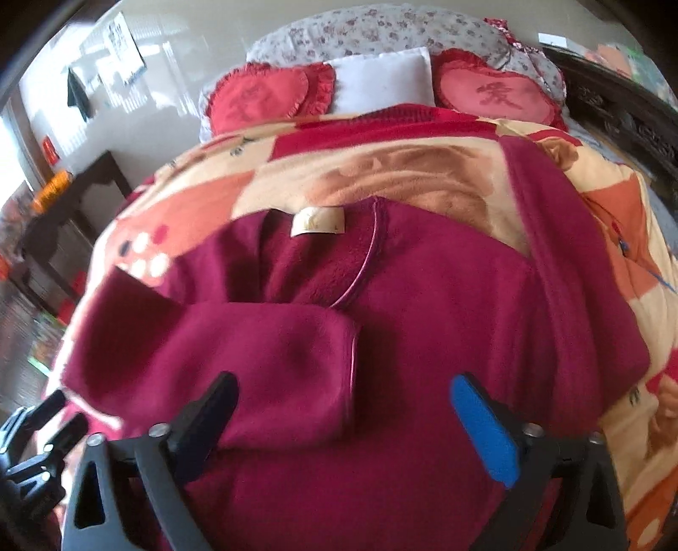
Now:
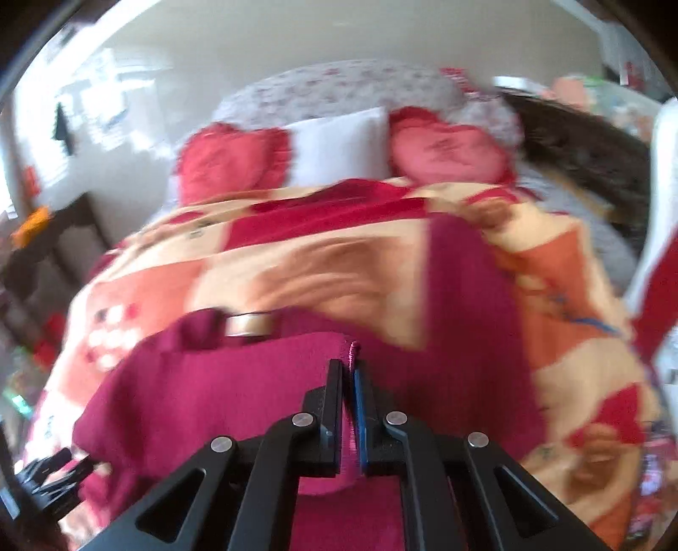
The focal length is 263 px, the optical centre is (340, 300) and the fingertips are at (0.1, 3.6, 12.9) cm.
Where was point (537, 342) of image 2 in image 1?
[624, 274]
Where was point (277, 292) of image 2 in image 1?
[346, 189]
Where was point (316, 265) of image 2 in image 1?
[391, 164]
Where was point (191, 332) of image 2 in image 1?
[238, 240]
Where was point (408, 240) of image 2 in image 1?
[488, 153]
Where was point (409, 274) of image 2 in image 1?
[498, 182]
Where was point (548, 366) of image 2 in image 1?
[635, 300]
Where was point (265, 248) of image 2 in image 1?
[325, 154]
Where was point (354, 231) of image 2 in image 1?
[425, 140]
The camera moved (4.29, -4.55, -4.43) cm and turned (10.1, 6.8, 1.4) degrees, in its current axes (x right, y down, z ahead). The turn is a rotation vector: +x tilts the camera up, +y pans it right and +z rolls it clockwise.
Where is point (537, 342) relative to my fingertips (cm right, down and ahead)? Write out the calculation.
Match in image 1: (624, 274)
Lens distortion: too large to triangulate
Depth ≈ 20.2 cm
Right of the camera ≈ 19.4 cm
Down from the camera ≈ 4.1 cm
From the fingertips = (right, down, depth) - fingertips = (19.4, 4.1, 20.2) - (0.1, 3.6, 12.9) = (19.3, 0.5, 7.3) cm
Is that point where the fingertips would close? no
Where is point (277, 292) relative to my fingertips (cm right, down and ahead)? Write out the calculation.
Match in image 1: (346, 189)
Lens distortion: too large to triangulate
Depth ≈ 25.1 cm
Right of the camera ≈ -6.1 cm
Down from the camera ≈ -0.9 cm
From the fingertips = (right, down, depth) - fingertips = (-6.1, -0.9, 25.1) - (0.1, 3.6, 12.9) = (-6.2, -4.5, 12.2) cm
Is that point where the fingertips would close? no
